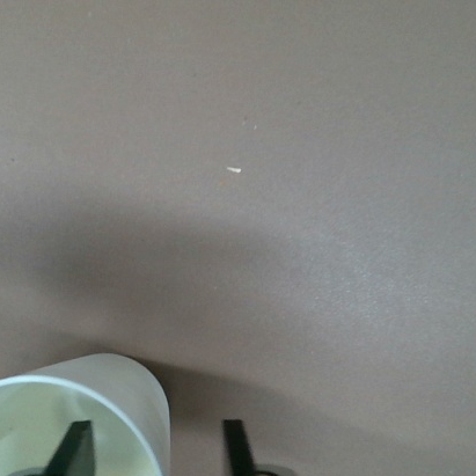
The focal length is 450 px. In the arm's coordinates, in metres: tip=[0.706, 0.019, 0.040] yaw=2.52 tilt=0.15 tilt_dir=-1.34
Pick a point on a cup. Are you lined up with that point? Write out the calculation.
Cup: at (116, 400)
Spot straight below the gripper: (161, 431)
Offset right in the picture ≈ -0.007 m
Offset up in the picture ≈ 0.023 m
Picture right, in the arm's axes = (cos(yaw), sin(yaw)) = (cos(2.52), sin(2.52)) = (-0.813, 0.582)
Picture up, in the arm's axes = (-sin(yaw), cos(yaw)) = (-0.582, -0.813)
Move = offset right × picture right + offset up × picture up = -0.007 × (-0.813, 0.582) + 0.023 × (-0.582, -0.813) = (-0.008, -0.023) m
Goal = tip + move = (0.706, 0.019) + (-0.008, -0.023) = (0.698, -0.004) m
Distance to move = √((-0.008)² + (-0.023)²) = 0.024 m
Lined up (within 0.02 m)? 0.024 ≥ 0.02, so no
